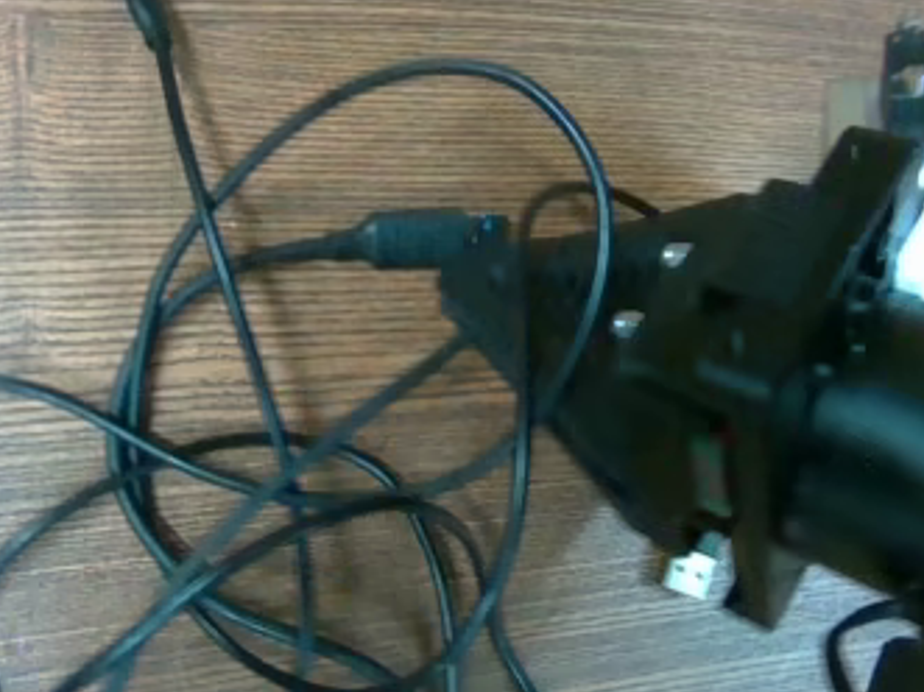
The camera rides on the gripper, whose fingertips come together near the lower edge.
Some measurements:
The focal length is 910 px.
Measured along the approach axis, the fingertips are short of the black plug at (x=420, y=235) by 15.6 centimetres.
